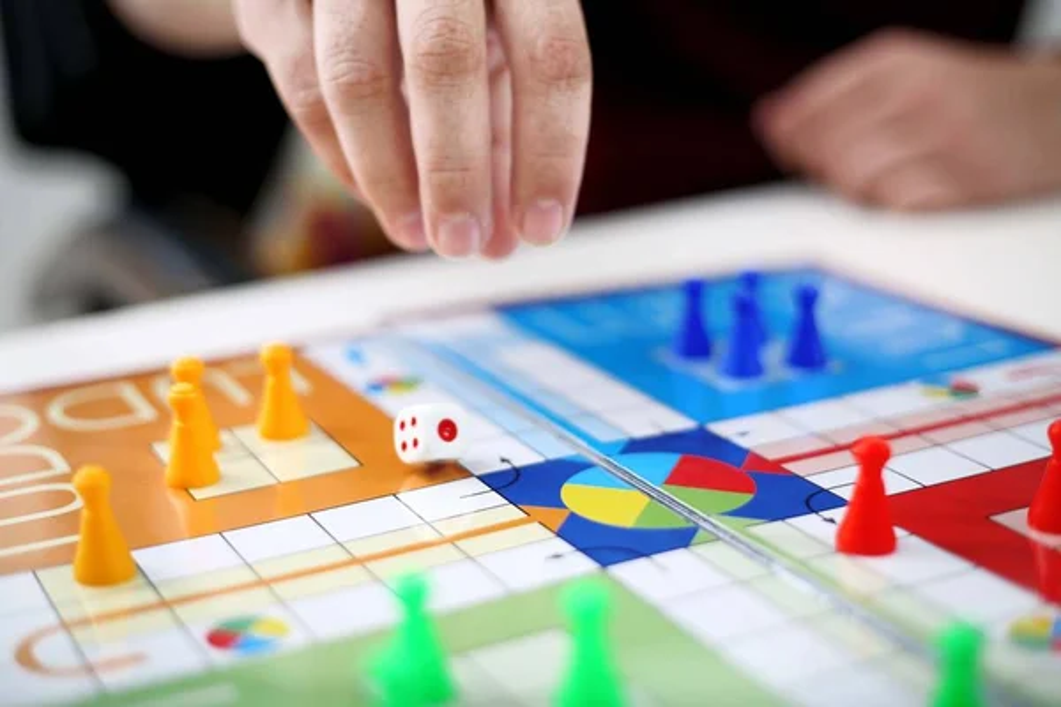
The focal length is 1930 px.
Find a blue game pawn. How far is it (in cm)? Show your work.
Location: (743, 342)
Edges: (741, 377), (745, 292)
Size in pixels = √((745 - 741)² + (377 - 292)²) = 85 px
Physical size ≈ 2.3 cm
Depth = focal length · physical size / size in pixels = 1930 · 2.3 / 85 = 52.2 cm
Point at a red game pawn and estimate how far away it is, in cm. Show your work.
Location: (869, 504)
Edges: (863, 554), (874, 437)
Size in pixels = √((874 - 863)² + (554 - 437)²) = 118 px
Physical size ≈ 2.5 cm
Depth = focal length · physical size / size in pixels = 1930 · 2.5 / 118 = 40.9 cm
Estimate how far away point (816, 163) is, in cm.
73.3
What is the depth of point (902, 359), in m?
0.528
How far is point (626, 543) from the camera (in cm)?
40.9
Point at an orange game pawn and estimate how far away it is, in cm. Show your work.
Location: (99, 534)
Edges: (89, 467), (106, 585)
Size in pixels = √((106 - 89)² + (585 - 467)²) = 119 px
Physical size ≈ 2.5 cm
Depth = focal length · physical size / size in pixels = 1930 · 2.5 / 119 = 40.5 cm
